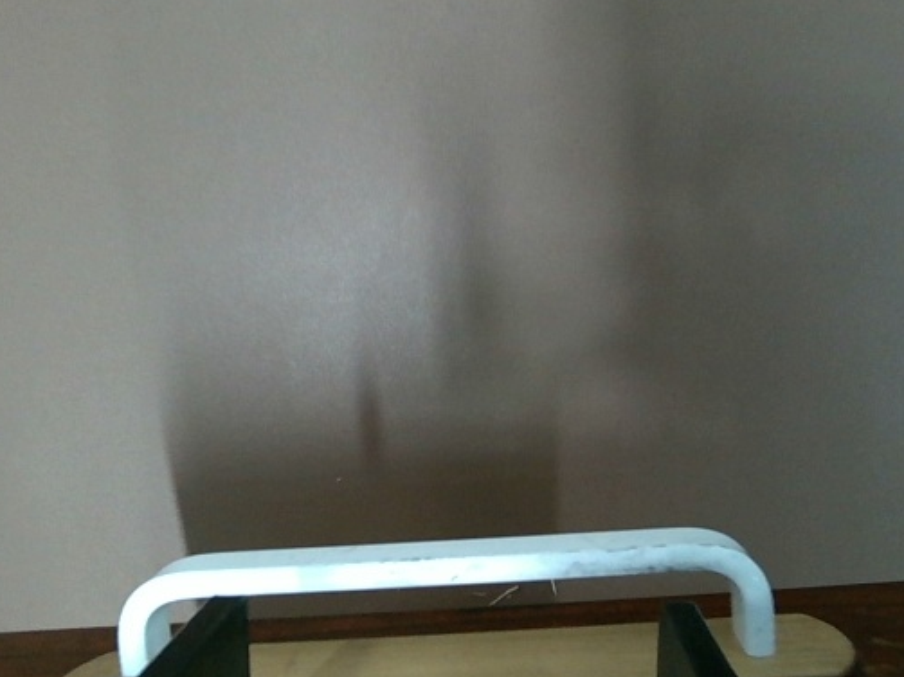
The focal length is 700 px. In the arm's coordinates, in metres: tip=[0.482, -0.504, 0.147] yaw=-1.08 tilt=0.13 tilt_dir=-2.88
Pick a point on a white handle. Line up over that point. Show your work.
White handle: at (643, 551)
Going straight down, the gripper lands at: (461, 575)
Offset right in the picture ≈ 0.048 m
Offset up in the picture ≈ 0.004 m
Picture right, in the arm's axes = (cos(yaw), sin(yaw)) = (cos(-1.08), sin(-1.08)) = (0.471, -0.882)
Picture up, in the arm's axes = (-sin(yaw), cos(yaw)) = (0.882, 0.471)
Move = offset right × picture right + offset up × picture up = 0.048 × (0.471, -0.882) + 0.004 × (0.882, 0.471) = (0.026, -0.040) m
Target = tip + move = (0.482, -0.504) + (0.026, -0.040) = (0.508, -0.544) m
Distance to move = √(0.026² + (-0.040)²) = 0.048 m
Lined up before the move (within 0.02 m)? 0.048 ≥ 0.02, so no
